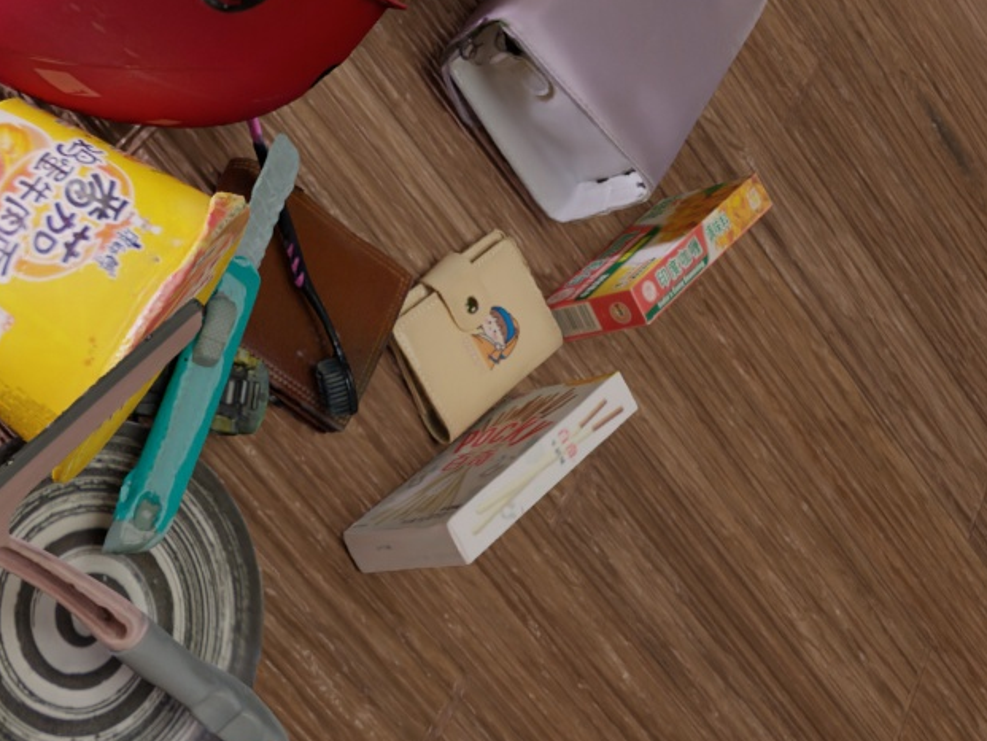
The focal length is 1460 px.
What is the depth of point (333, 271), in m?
0.73
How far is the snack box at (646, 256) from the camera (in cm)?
89.3
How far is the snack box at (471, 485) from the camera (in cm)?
77.0
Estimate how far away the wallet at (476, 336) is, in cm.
82.7
